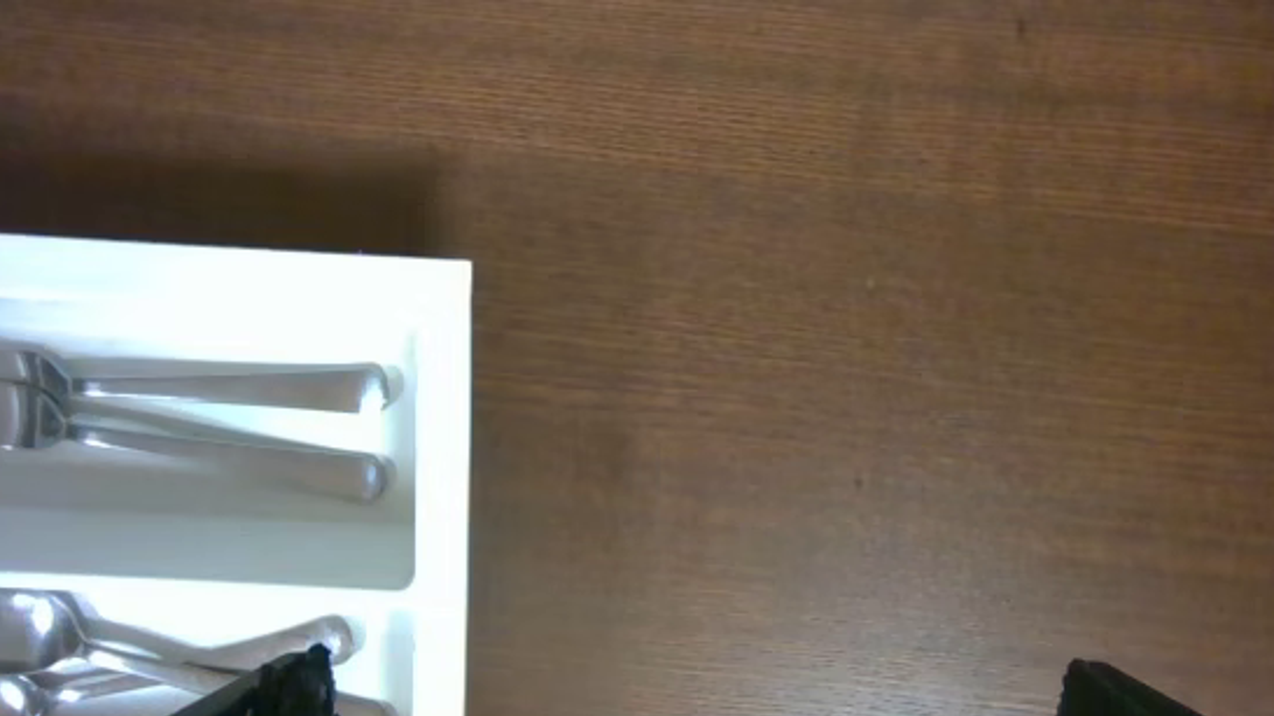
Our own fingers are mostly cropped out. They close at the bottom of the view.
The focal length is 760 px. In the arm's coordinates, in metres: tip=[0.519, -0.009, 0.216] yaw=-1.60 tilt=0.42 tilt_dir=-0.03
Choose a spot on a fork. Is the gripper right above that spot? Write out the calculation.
Fork: pixel (5, 416)
Where the gripper would land: (693, 499)
Gap right in the picture ≈ -0.272 m
Gap up in the picture ≈ 0.033 m
Picture right, in the arm's axes = (cos(yaw), sin(yaw)) = (cos(-1.60), sin(-1.60)) = (-0.029, -1.000)
Picture up, in the arm's axes = (-sin(yaw), cos(yaw)) = (1.000, -0.029)
Move = gap right × picture right + gap up × picture up = -0.272 × (-0.029, -1.000) + 0.033 × (1.000, -0.029) = (0.041, 0.271) m
Target = tip + move = (0.519, -0.009) + (0.041, 0.271) = (0.560, 0.262) m
Length of the move = √(0.041² + 0.271²) = 0.274 m
Lined up (within 0.02 m)? 0.274 ≥ 0.02, so no
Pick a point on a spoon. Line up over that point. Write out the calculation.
Spoon: pixel (1, 703)
Where the gripper would land: (693, 499)
Gap right in the picture ≈ -0.279 m
Gap up in the picture ≈ -0.083 m
Picture right, in the arm's axes = (cos(yaw), sin(yaw)) = (cos(-1.60), sin(-1.60)) = (-0.029, -1.000)
Picture up, in the arm's axes = (-sin(yaw), cos(yaw)) = (1.000, -0.029)
Move = gap right × picture right + gap up × picture up = -0.279 × (-0.029, -1.000) + (-0.083) × (1.000, -0.029) = (-0.075, 0.281) m
Target = tip + move = (0.519, -0.009) + (-0.075, 0.281) = (0.444, 0.272) m
Length of the move = √((-0.075)² + 0.281²) = 0.291 m
Lined up before the move (within 0.02 m)? 0.291 ≥ 0.02, so no
